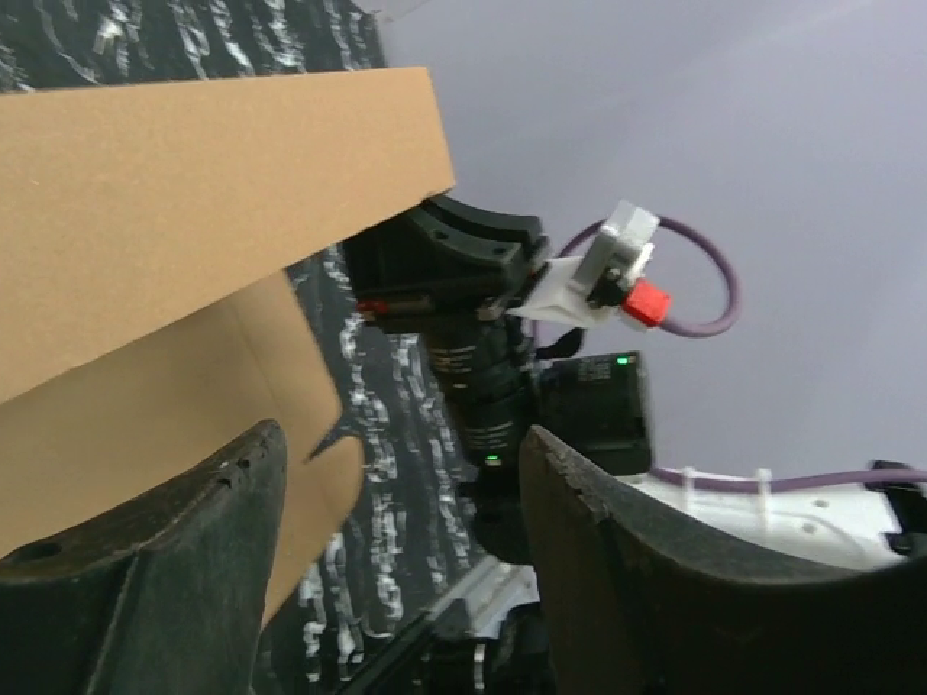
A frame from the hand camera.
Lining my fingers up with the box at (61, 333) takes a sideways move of 79 millimetres left.
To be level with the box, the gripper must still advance 15 millimetres.
